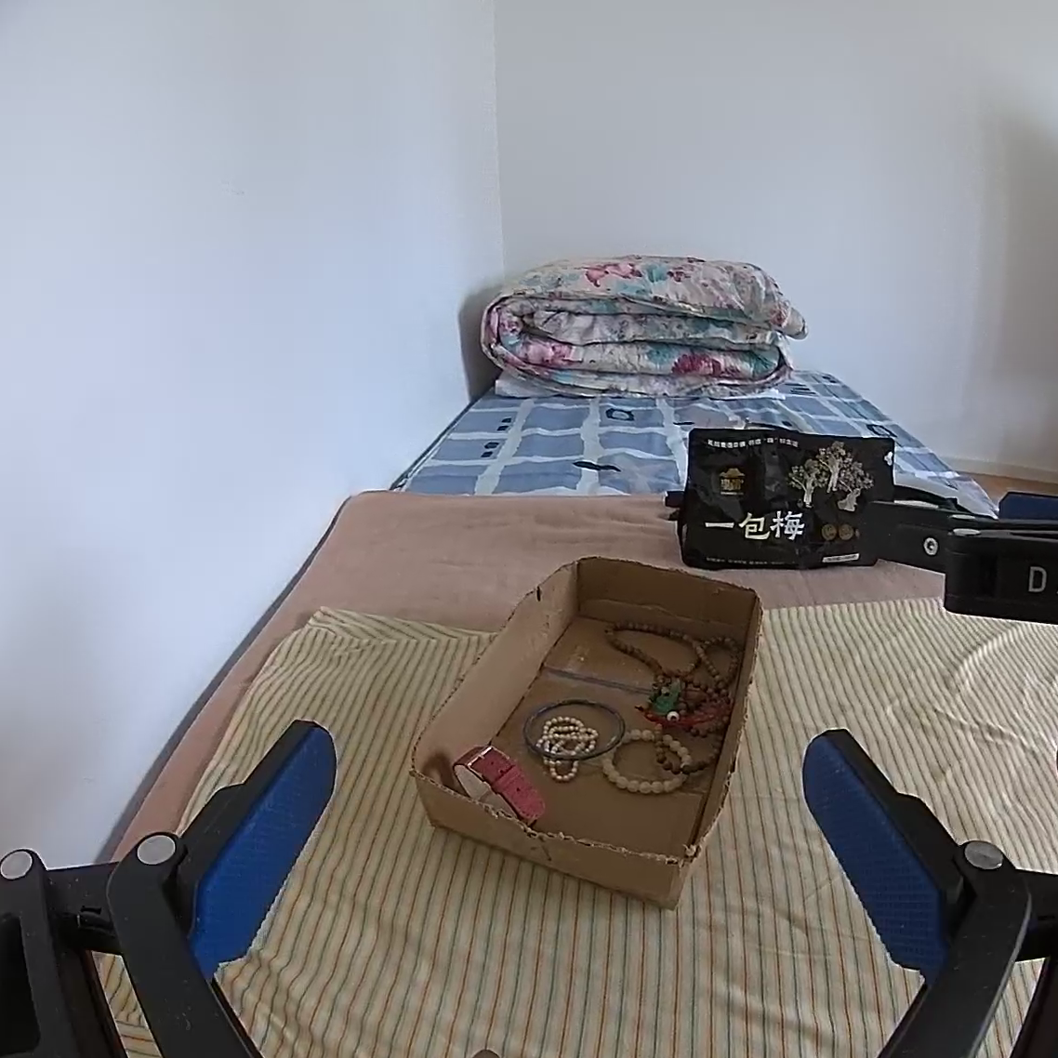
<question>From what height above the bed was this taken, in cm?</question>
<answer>Approximately 31.2 centimeters</answer>
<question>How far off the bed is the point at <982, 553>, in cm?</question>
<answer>Approximately 25.8 centimeters</answer>
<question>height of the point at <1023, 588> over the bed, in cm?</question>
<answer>Approximately 25.4 centimeters</answer>
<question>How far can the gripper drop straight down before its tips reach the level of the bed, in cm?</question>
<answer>Approximately 21.4 centimeters</answer>
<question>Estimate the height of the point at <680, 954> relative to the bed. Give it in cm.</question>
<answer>Approximately 0.0 centimeters</answer>
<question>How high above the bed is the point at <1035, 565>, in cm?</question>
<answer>Approximately 25.9 centimeters</answer>
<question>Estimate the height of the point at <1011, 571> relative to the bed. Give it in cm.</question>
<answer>Approximately 25.7 centimeters</answer>
